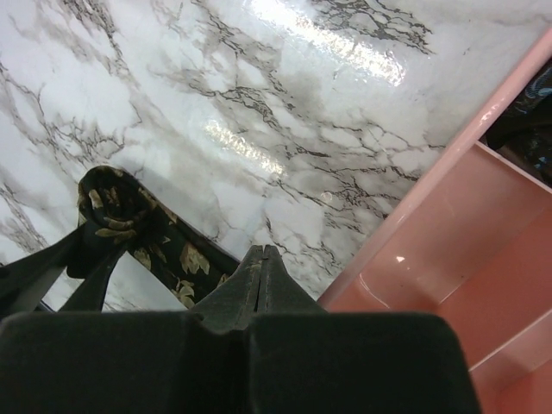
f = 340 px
true distance the point at (137,244) to the point at (182,27): 6.3 in.
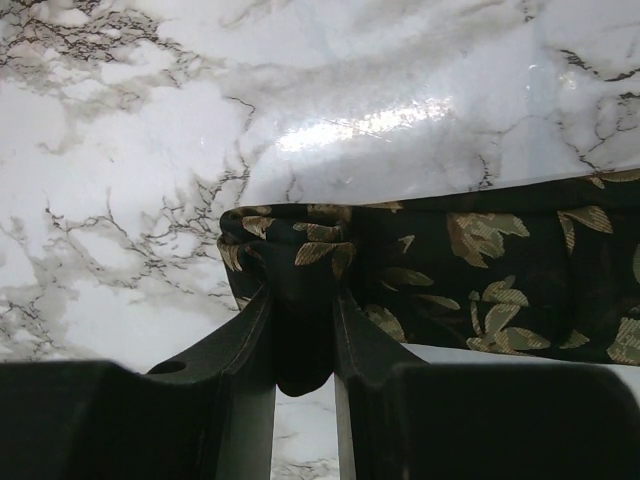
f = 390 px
true distance the point at (96,153) to the point at (587,323): 9.4 in.
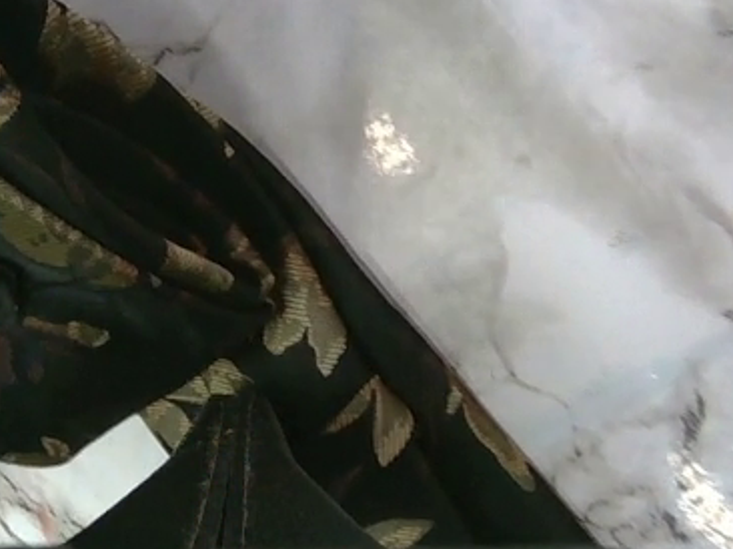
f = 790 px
true distance the point at (285,77) to the point at (653,149): 2.5 in.
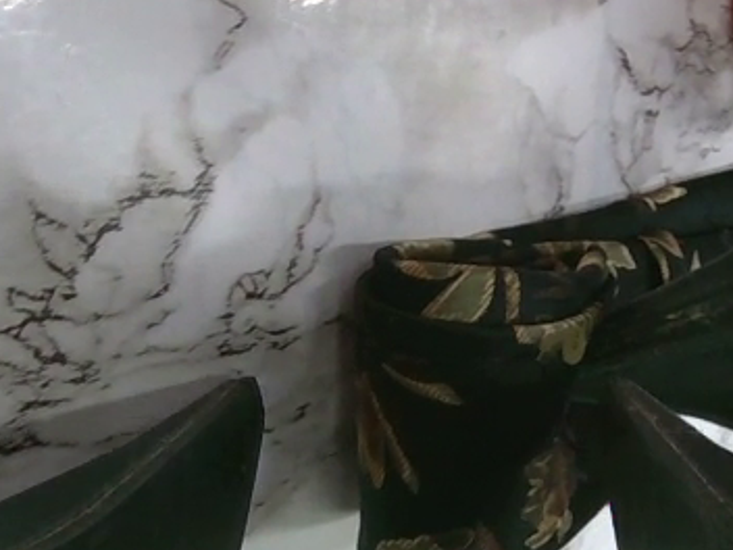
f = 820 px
true distance the point at (675,103) to the point at (280,284): 5.9 in.
